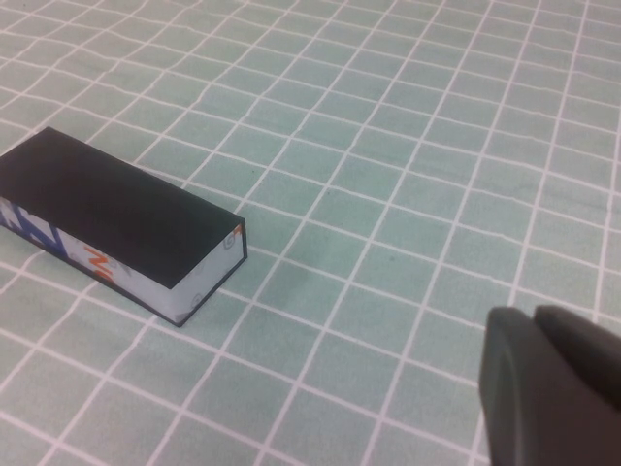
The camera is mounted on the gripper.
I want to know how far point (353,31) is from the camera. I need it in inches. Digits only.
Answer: 23.4
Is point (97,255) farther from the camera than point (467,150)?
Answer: No.
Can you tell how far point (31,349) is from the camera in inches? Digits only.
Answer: 13.3
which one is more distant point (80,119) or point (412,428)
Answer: point (80,119)
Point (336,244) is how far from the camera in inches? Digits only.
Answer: 15.6
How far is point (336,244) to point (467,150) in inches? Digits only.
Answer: 5.8
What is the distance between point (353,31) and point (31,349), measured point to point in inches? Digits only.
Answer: 16.8
